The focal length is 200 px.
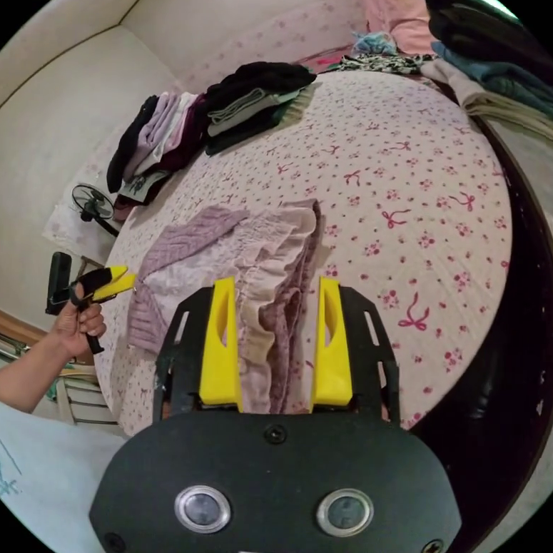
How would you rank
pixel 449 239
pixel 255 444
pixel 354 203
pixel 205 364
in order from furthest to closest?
pixel 354 203 > pixel 449 239 > pixel 205 364 > pixel 255 444

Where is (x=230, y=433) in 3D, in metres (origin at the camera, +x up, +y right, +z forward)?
(-0.042, -0.012, 0.043)

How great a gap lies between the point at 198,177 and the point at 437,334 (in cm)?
57.4

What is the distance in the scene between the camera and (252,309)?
0.164 meters

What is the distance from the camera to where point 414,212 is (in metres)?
0.167

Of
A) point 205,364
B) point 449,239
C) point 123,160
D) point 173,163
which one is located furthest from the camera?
point 173,163

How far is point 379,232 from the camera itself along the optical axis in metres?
0.178

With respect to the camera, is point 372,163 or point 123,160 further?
point 123,160

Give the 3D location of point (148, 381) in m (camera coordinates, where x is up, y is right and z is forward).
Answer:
(-0.164, -0.203, 0.250)

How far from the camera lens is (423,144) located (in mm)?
190

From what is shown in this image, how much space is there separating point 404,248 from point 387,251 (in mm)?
16

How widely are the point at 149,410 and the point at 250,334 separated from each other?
24.0 cm

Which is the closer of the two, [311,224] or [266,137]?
[311,224]

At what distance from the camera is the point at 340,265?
185 mm

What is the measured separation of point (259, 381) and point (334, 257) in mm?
132

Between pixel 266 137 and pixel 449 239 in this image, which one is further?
pixel 266 137

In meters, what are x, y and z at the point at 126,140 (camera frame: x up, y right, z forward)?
(0.401, -0.435, 0.404)

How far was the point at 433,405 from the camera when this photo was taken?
99 mm

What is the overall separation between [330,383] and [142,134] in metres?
0.726

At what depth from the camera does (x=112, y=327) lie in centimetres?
39.3

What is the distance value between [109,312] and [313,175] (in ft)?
1.988

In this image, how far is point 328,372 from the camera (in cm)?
6.6

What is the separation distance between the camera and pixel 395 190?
187mm
